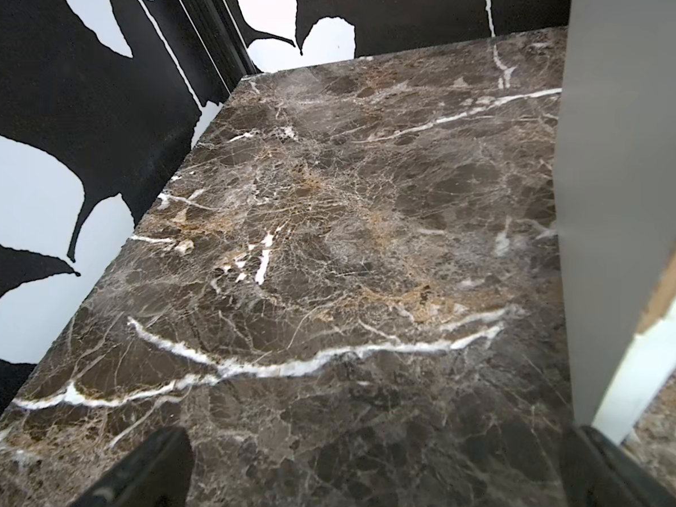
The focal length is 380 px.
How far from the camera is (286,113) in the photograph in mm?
367

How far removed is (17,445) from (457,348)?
0.240 m

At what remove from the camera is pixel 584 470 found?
0.265 ft

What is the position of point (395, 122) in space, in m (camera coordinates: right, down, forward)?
(0.048, -0.102, 0.306)

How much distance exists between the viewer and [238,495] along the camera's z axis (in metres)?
0.176

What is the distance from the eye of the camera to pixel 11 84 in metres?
0.279

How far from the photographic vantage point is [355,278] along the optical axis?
0.738ft

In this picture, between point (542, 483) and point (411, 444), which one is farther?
point (411, 444)

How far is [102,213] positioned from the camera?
1.115ft

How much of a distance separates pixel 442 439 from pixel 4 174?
1.035ft

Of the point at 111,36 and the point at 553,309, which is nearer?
the point at 553,309

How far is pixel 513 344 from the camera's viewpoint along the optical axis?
17.2 cm

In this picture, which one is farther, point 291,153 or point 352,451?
point 291,153

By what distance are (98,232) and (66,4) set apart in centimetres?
16.7

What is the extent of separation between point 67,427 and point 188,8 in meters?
0.379

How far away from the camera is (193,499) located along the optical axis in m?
0.181

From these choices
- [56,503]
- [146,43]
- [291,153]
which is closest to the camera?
[56,503]

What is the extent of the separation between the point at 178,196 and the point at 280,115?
0.384ft

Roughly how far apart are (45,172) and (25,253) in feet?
0.184

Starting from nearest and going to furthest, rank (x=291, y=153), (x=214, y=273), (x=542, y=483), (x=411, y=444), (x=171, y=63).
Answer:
(x=542, y=483) < (x=411, y=444) < (x=214, y=273) < (x=291, y=153) < (x=171, y=63)

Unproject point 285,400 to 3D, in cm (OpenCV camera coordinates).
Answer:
(-2.4, 6.6, 19.5)

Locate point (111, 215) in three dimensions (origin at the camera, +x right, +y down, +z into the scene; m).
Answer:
(-0.191, -0.032, 0.348)

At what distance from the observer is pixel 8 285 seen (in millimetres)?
283
